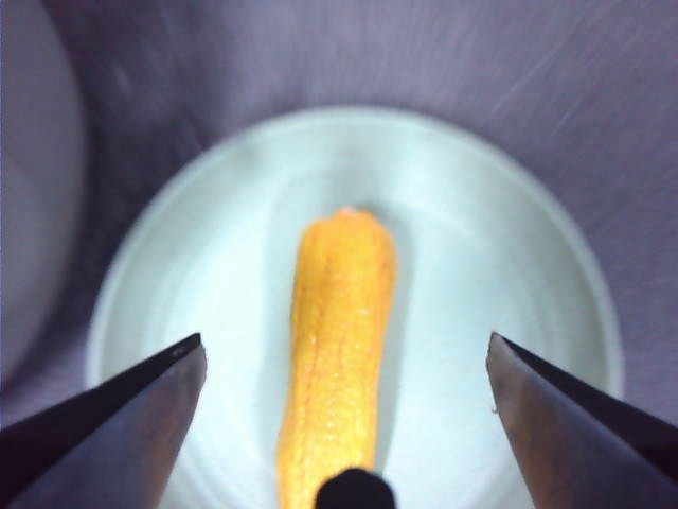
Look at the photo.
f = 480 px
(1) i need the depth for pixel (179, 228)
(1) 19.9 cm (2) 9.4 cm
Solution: 1
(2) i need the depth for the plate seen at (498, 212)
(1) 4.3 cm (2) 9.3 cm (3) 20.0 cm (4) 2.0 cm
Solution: 3
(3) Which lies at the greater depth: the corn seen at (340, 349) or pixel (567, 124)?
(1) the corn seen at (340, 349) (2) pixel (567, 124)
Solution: 2
